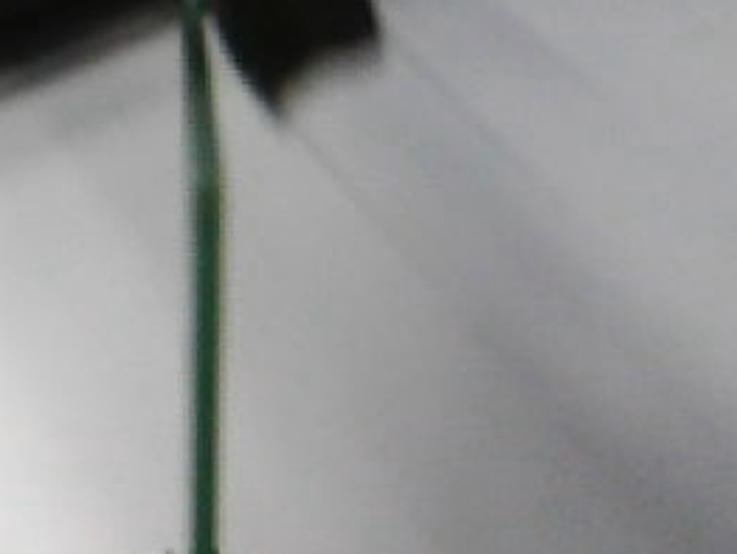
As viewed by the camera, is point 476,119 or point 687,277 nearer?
point 687,277

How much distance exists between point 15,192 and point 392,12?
0.394 ft

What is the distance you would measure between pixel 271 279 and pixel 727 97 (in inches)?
5.15

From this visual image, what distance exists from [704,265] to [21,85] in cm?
18.4

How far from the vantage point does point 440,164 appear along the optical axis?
36.2cm

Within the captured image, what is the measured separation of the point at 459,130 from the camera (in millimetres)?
370

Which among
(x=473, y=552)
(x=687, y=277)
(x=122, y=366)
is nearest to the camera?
(x=473, y=552)

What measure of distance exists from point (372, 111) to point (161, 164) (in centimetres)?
5.8

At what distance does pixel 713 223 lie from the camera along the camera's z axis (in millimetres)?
351

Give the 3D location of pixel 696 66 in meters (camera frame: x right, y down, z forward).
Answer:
(0.085, -0.056, 0.386)

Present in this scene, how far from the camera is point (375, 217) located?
1.150 feet

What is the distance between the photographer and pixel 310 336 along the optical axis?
0.328m

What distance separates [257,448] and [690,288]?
10.9cm

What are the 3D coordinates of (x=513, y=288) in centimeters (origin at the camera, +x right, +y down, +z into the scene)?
(3.4, 0.3, 33.8)

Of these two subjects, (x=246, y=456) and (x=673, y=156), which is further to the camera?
(x=673, y=156)

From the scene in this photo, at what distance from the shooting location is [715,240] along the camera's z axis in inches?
13.71

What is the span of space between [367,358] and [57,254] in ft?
0.271

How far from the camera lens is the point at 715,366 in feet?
1.067

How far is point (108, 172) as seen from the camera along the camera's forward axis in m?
0.358

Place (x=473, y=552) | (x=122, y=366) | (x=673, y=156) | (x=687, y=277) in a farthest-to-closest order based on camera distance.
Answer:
(x=673, y=156)
(x=687, y=277)
(x=122, y=366)
(x=473, y=552)

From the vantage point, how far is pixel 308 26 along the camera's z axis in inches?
4.32

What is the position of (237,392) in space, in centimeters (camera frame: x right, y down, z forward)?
(-3.0, 2.6, 31.7)

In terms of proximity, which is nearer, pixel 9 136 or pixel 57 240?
pixel 57 240
